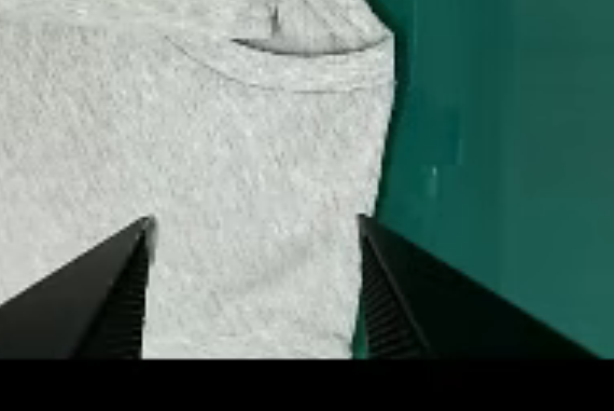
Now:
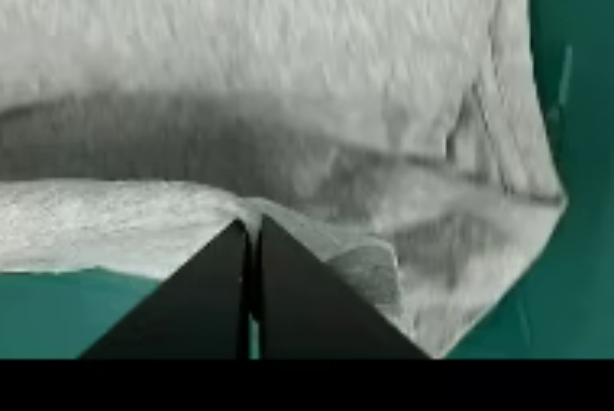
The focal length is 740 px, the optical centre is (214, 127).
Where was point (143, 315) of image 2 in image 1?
on the gripper
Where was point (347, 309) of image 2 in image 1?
on the gripper
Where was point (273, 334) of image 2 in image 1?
on the gripper
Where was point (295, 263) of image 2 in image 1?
on the gripper
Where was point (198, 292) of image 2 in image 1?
on the gripper
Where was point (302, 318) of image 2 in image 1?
on the gripper
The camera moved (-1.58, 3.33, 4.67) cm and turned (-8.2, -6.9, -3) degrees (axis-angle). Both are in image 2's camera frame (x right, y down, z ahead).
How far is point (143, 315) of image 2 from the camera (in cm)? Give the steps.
Same point in image 1: it moves with the camera, so can't triangulate
Depth by eye ≈ 11.7 cm
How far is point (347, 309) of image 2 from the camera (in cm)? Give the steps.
Same point in image 1: it moves with the camera, so can't triangulate
Depth by eye ≈ 11.8 cm
